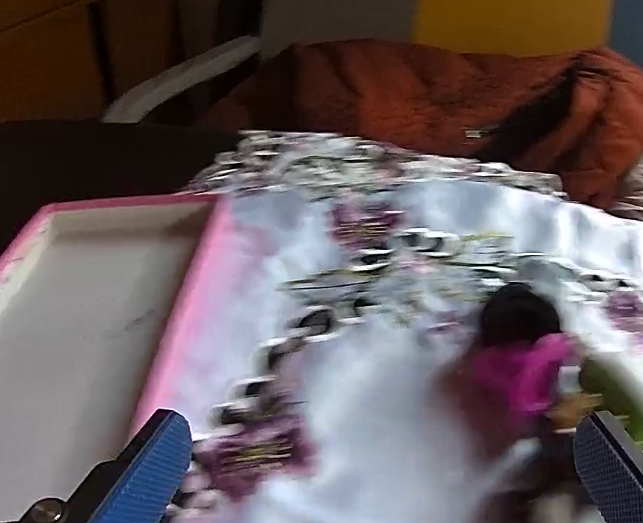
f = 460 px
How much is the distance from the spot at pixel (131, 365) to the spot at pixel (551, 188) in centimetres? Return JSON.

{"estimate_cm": 44.1}

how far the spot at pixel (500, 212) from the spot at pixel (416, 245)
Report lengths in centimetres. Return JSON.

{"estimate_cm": 9.8}

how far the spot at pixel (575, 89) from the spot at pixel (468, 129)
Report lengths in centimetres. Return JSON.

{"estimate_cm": 17.3}

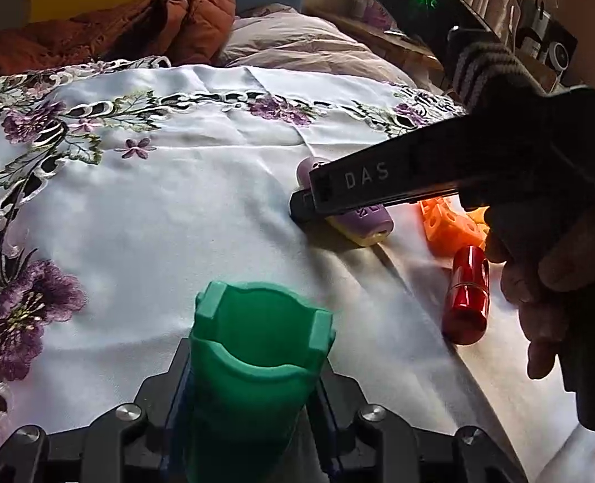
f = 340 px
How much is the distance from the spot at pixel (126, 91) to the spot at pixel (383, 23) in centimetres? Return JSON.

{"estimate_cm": 123.8}

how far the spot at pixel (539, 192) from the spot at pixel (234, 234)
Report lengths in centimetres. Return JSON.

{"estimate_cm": 14.6}

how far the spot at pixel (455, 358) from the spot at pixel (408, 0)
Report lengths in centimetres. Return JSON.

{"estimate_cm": 16.8}

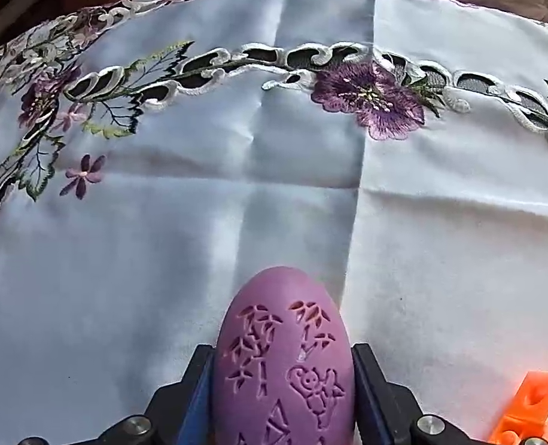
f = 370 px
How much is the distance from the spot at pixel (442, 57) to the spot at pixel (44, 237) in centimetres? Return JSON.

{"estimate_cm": 24.3}

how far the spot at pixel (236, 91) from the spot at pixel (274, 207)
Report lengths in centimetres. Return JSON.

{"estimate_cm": 8.0}

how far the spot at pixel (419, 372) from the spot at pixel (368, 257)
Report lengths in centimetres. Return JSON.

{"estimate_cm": 4.7}

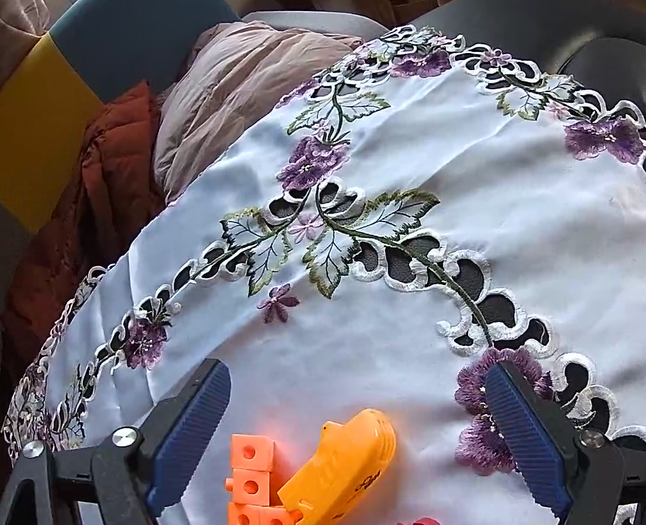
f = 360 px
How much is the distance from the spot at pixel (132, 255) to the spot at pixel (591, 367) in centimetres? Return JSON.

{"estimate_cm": 41.3}

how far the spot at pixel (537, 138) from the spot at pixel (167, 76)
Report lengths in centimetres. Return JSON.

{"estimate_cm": 81.2}

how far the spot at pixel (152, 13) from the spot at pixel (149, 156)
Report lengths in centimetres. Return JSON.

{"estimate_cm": 42.6}

